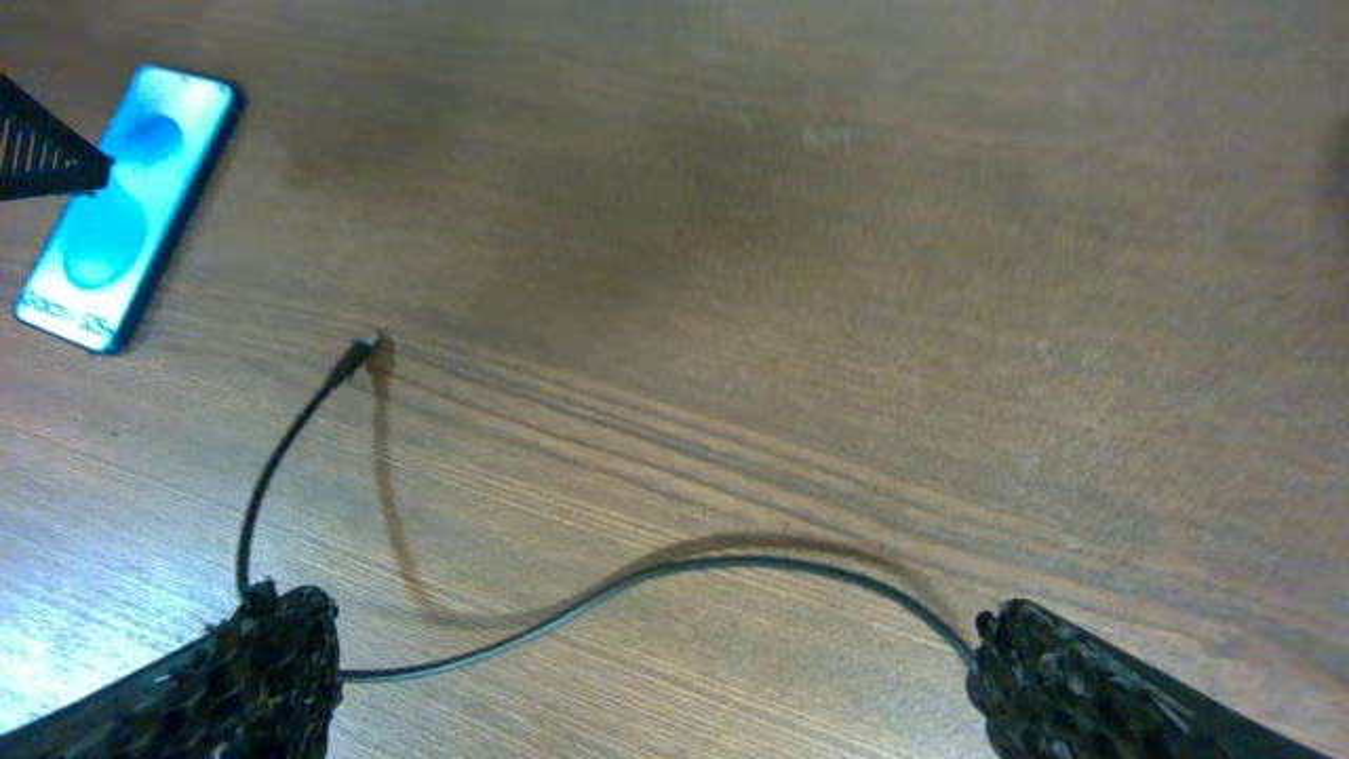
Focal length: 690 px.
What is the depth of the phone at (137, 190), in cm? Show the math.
Physical size ≈ 15.7 cm
Edge pixels: (64, 338), (195, 76)
Apparent size = √((195 − 64)² + (338 − 76)²) = 293 px
Depth = focal length × physical size ÷ apparent size = 690 × 15.7 ÷ 293 = 37.0 cm
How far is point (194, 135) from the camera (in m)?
0.365
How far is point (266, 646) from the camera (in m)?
0.079
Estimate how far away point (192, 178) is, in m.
0.360
